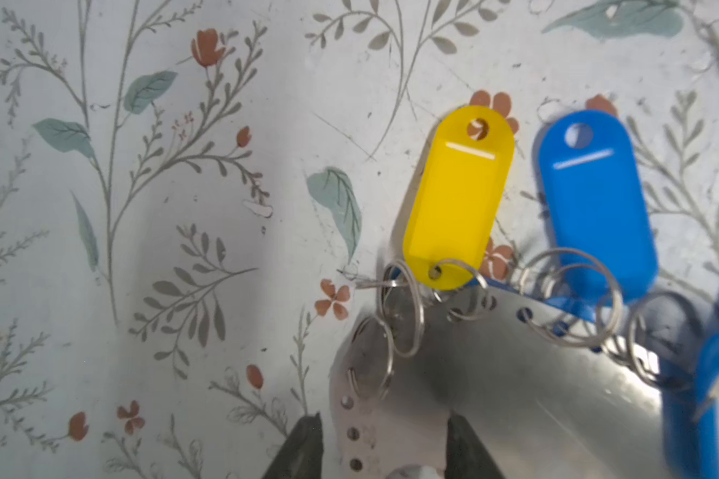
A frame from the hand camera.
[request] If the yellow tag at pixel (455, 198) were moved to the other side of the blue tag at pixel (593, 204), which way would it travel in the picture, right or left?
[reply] Right
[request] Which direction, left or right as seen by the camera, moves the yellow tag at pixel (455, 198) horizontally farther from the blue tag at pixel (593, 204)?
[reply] Left
